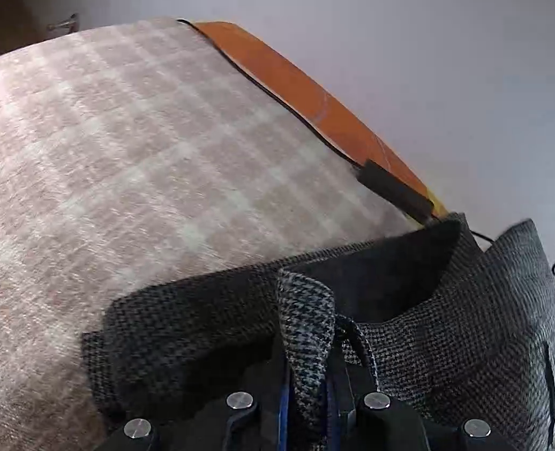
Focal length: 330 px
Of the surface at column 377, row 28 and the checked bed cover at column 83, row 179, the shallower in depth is the checked bed cover at column 83, row 179.
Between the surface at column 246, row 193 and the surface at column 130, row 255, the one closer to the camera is the surface at column 130, row 255.
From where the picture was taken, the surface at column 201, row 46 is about 32 cm away.
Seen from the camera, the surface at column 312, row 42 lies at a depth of 31 cm.
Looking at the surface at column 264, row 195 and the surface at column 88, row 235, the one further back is the surface at column 264, row 195.
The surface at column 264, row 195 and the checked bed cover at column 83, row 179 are 12 cm apart.
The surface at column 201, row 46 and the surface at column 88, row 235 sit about 26 cm from each other.
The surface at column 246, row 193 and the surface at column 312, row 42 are 20 cm apart.
